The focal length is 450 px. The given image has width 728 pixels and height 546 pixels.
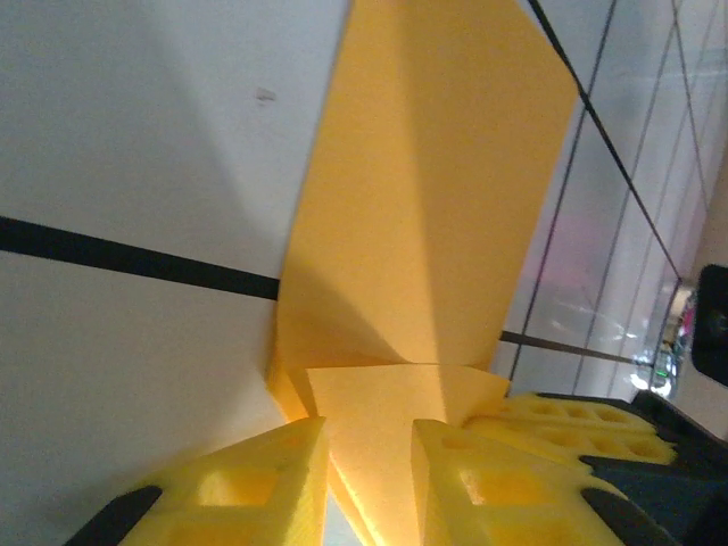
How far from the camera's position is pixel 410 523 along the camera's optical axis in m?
0.137

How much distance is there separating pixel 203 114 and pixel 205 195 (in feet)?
0.040

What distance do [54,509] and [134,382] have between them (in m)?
0.020

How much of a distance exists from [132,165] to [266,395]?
0.159ft

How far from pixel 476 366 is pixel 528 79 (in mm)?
95

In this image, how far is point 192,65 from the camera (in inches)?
2.56

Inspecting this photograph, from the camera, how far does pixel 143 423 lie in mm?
71

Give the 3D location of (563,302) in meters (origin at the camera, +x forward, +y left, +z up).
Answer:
(0.211, -0.095, -0.012)

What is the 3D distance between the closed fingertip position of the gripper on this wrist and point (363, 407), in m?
0.017

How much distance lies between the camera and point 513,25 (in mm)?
127

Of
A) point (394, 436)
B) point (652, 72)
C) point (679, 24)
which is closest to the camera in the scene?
point (394, 436)

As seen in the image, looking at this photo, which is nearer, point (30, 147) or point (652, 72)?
point (30, 147)

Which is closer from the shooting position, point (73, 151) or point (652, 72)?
point (73, 151)

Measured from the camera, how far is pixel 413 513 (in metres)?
0.137

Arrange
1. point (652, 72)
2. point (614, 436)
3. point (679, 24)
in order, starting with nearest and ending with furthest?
point (614, 436) → point (652, 72) → point (679, 24)

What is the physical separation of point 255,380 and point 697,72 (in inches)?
16.02

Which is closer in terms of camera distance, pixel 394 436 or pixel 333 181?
pixel 333 181

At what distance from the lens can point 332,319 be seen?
0.097m

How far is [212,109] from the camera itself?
68mm

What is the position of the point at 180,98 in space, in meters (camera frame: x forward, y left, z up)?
(0.065, 0.026, 0.026)

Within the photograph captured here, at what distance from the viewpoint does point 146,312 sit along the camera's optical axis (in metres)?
0.067

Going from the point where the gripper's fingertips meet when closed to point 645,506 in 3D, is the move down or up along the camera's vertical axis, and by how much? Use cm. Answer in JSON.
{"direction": "down", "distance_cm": 3.0}

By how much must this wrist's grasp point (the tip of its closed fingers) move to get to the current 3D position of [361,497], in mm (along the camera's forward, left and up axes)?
(23, 2, -24)

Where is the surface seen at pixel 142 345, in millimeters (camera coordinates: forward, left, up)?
(68, 33, -11)

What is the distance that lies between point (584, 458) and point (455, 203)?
0.269 feet

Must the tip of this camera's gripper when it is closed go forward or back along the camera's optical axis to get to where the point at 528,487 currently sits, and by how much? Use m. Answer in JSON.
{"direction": "back", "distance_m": 0.025}

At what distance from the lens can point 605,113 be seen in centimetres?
20.1
